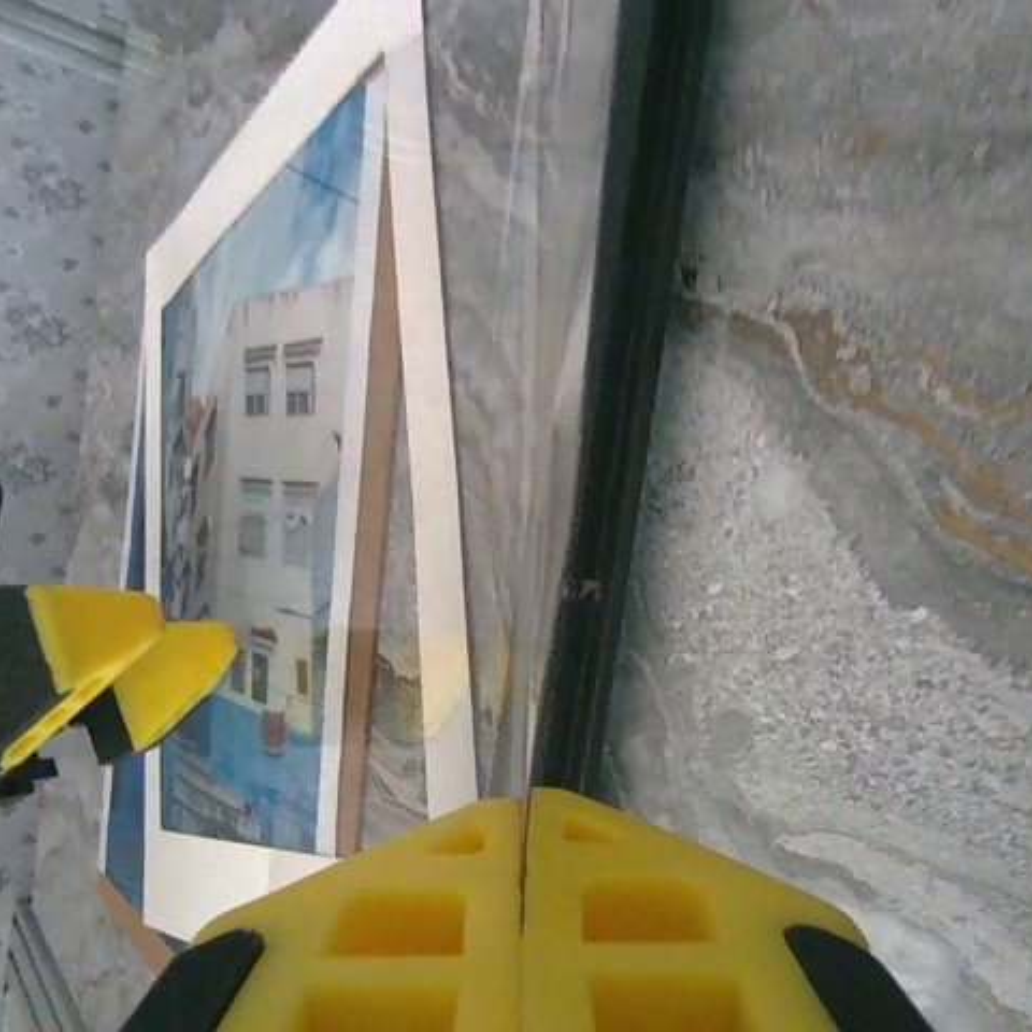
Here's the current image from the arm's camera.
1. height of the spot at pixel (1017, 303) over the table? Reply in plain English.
The spot at pixel (1017, 303) is 0.000 m above the table.
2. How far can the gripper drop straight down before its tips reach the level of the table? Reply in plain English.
The tool tip's height over the table is 0.097 m.
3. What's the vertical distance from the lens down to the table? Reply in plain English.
The lens's height over the table is 0.161 m.
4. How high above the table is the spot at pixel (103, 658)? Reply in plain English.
Relative to the table, the height of the spot at pixel (103, 658) is 0.087 m.
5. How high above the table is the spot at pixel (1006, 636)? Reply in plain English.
The spot at pixel (1006, 636) is 0.000 m above the table.
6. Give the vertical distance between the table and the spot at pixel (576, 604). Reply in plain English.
Measured up from the table, the spot at pixel (576, 604) is at 0.020 m.
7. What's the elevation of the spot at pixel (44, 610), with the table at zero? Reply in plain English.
The spot at pixel (44, 610) is 0.103 m above the table.
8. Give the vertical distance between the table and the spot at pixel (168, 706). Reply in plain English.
Measured up from the table, the spot at pixel (168, 706) is at 0.034 m.
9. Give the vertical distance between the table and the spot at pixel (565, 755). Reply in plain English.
Relative to the table, the height of the spot at pixel (565, 755) is 0.016 m.
